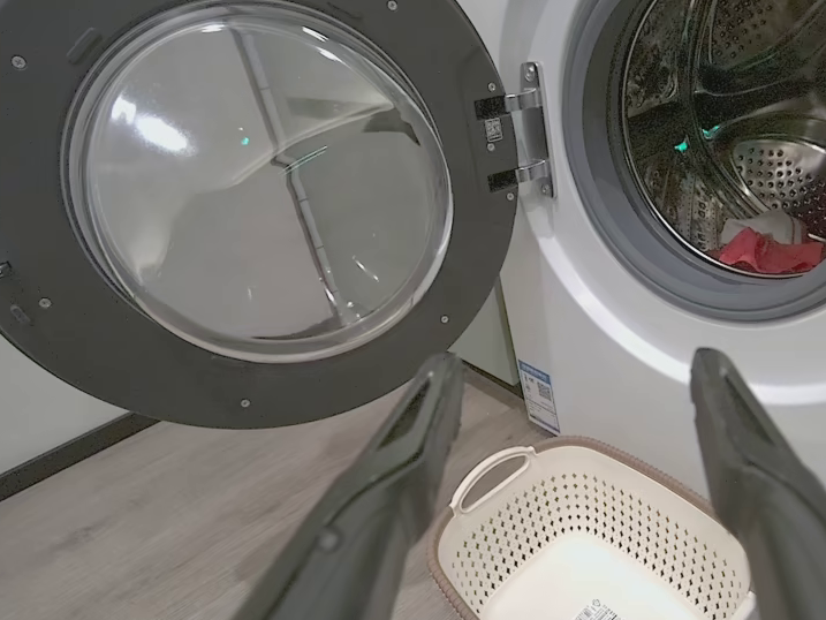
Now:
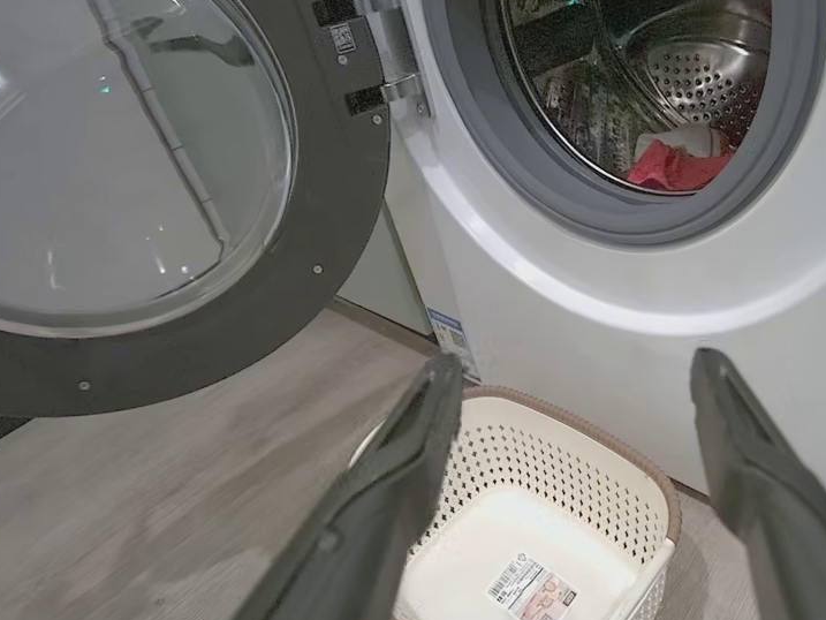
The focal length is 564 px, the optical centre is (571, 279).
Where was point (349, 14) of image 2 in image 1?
[500, 111]
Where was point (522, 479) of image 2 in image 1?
[598, 528]
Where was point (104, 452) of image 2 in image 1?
[205, 466]
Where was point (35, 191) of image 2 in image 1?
[245, 238]
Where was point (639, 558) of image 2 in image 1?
[711, 614]
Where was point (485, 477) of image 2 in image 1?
[563, 523]
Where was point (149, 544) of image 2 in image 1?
[246, 556]
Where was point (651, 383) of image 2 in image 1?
hidden
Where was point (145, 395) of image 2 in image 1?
[291, 417]
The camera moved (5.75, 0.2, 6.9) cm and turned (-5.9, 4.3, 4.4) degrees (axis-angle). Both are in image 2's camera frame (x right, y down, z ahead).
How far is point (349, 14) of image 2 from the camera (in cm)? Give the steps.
Match in image 1: (500, 111)
Lens distortion: small
Corrected for the turn = (500, 111) rotated by (5.9, -4.3, -4.4) degrees = (437, 51)
Parallax in x = 437 - 349 = 88 px
Pixels from centre = 437 - 571 = -134 px
Depth = (focal length * move right - pixels from centre * move ahead) / parallax = (564 * 5.75 - (-134) * 6.9) / 88 = (3243 - (-924.6)) / 88 = 4167.6 / 88 = 47.4 cm
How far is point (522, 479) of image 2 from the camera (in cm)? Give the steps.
Match in image 1: (598, 528)
Lens distortion: small
Corrected for the turn = (598, 528) rotated by (5.9, -4.3, -4.4) degrees = (572, 460)
Parallax in x = 572 - 522 = 50 px
Pixels from centre = 572 - 571 = 1 px
Depth = (focal length * move right - pixels from centre * move ahead) / parallax = (564 * 5.75 - 1 * 6.9) / 50 = (3243 - 6.9) / 50 = 3236.1 / 50 = 64.7 cm
